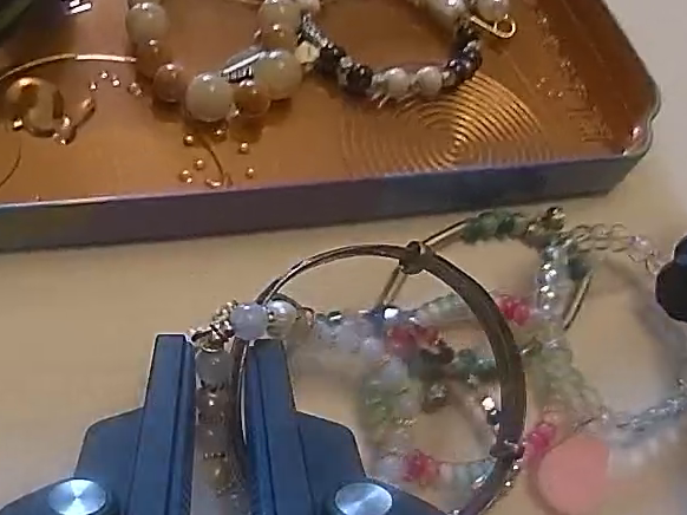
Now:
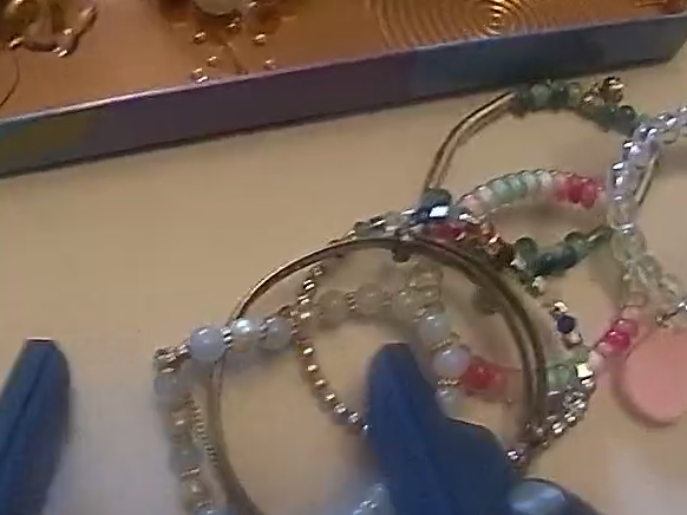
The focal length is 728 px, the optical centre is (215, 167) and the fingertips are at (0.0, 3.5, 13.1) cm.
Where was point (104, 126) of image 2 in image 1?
[100, 219]
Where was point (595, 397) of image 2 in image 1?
[514, 490]
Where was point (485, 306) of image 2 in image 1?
[426, 403]
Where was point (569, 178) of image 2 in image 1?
[506, 299]
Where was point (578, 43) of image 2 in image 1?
[528, 176]
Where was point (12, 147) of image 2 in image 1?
[12, 228]
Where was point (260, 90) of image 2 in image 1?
[243, 201]
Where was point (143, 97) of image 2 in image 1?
[138, 198]
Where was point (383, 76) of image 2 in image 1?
[352, 196]
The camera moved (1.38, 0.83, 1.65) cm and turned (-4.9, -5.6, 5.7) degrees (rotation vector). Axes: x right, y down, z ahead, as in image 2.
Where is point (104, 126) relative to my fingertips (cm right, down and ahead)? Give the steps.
Match in image 1: (100, 219)
Lens distortion: small
Without the rotation = (100, 219) rotated by (4.9, 5.6, -5.7) degrees = (175, 164)
Disparity in x = 175 - 104 = 71 px
Pixels from centre = 175 - 215 = -40 px
Depth = (focal length * move right - pixels from centre * move ahead) / disparity = (728 * 1.38 - (-40) * 1.65) / 71 = (1004.64 - (-66)) / 71 = 1070.64 / 71 = 15.1 cm
Right of the camera = (x - centre x) * depth / focal length = (104 - 215) * 15.1 / 728 = -2.3 cm
Down from the camera = (y - centre y) * depth / focal length = (126 - 167) * 15.1 / 728 = -0.9 cm
From the fingertips = (right, down, depth) - fingertips = (-2.3, -0.9, 15.1) - (0.0, 3.5, 13.1) = (-2.3, -4.4, 2.0) cm
If I closed now, would that point be between the fingertips? no
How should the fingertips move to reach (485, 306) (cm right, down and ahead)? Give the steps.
Match in image 1: (426, 403)
Lens distortion: large, but it mostly cancels out here
Without the rotation = (426, 403) rotated by (4.9, 5.6, -5.7) degrees = (520, 317)
Disparity in x = 520 - 485 = 35 px
Pixels from centre = 520 - 215 = 305 px
Depth = (focal length * move right - pixels from centre * move ahead) / disparity = (728 * 1.38 - 305 * 1.65) / 35 = (1004.64 - 503.25) / 35 = 501.39 / 35 = 14.3 cm
Right of the camera ~ 5.6 cm
Down from the camera ~ 2.9 cm
From the fingertips = (right, down, depth) - fingertips = (5.6, 2.9, 14.3) - (0.0, 3.5, 13.1) = (5.6, -0.6, 1.2) cm
If I closed now, would that point be between the fingertips? no
